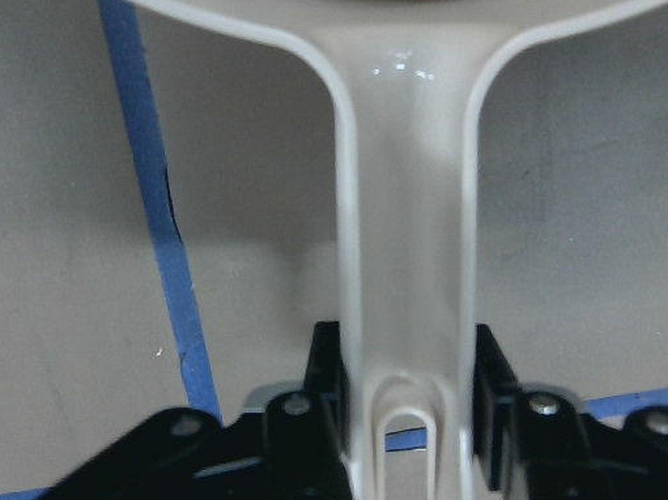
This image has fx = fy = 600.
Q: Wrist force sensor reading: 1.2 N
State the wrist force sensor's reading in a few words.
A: 1.2 N
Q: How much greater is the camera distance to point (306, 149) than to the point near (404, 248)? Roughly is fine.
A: 6cm.
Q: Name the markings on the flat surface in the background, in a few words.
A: Strips of blue tape
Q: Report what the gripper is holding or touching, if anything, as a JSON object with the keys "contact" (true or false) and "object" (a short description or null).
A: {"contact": true, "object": "glossy white handle with a slot near its end"}
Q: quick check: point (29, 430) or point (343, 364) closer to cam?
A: Point (343, 364).
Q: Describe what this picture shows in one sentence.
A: A glossy white object with a long handle that flares out at the top is between the black fingers of a gripper, above a greyish surface marked with strips of blue tape.
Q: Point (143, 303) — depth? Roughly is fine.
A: 21cm.
